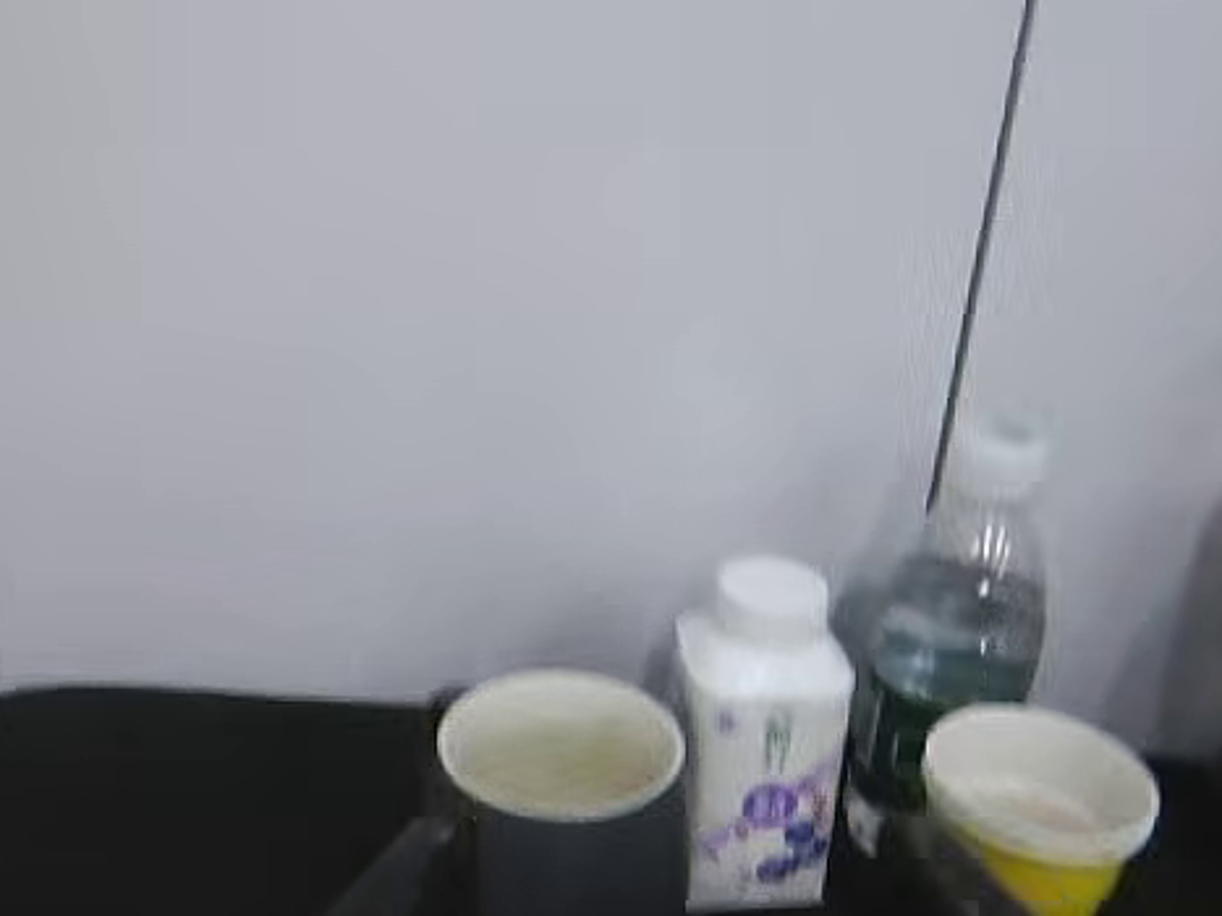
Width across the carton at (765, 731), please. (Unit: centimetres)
5.4 cm
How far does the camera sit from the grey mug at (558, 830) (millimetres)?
378 mm
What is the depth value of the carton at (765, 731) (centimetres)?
43.8 cm
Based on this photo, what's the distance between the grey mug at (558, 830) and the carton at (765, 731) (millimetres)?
92 mm
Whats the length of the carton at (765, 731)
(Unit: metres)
0.127 m
